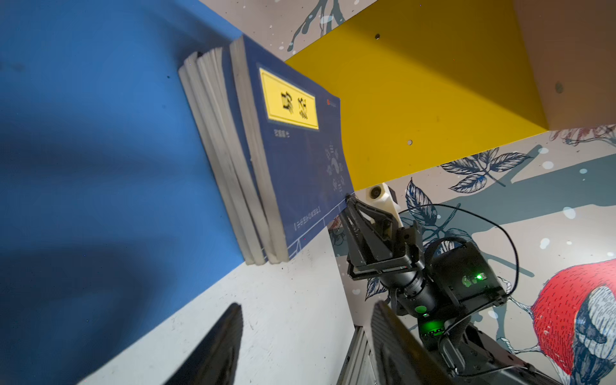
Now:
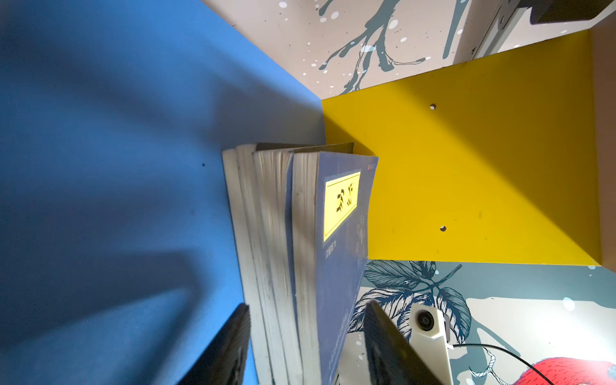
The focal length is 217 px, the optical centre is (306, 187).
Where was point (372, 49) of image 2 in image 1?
[331, 18]
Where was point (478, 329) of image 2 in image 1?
[489, 260]
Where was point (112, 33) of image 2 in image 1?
out of view
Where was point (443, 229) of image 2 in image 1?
[409, 143]
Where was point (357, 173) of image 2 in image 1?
[310, 96]
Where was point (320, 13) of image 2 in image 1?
out of view
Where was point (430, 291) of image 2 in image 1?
[436, 236]
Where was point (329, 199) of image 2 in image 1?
[268, 86]
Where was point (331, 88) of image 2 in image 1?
hidden
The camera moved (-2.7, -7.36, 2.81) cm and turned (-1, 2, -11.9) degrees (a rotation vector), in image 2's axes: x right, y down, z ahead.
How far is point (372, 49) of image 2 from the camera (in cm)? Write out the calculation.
Same point in image 1: (331, 18)
Lens distortion: small, but non-square pixels can throw off triangulation
Depth ≈ 45.2 cm
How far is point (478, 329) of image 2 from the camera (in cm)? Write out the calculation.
Same point in image 1: (489, 260)
Lens distortion: small, but non-square pixels can throw off triangulation
Depth ≈ 52.7 cm
